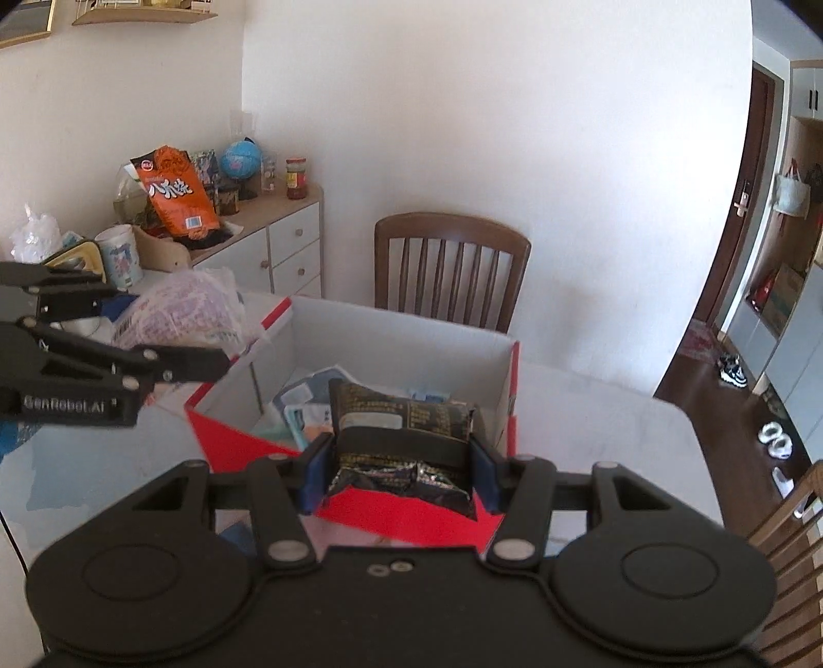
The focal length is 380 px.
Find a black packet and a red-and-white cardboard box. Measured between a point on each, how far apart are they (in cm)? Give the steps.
Black packet: at (398, 446), depth: about 12.5 cm
Red-and-white cardboard box: at (387, 349), depth: about 45.9 cm
Offset in the image plane: about 3.8 cm
Depth offset = 45.9 - 12.5 = 33.4 cm
Straight-line distance = sqrt(offset in the image plane^2 + depth offset^2) = sqrt(3.8^2 + 33.4^2) = 33.6 cm
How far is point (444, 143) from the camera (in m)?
0.99
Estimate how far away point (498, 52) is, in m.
0.79
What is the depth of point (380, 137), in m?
1.03
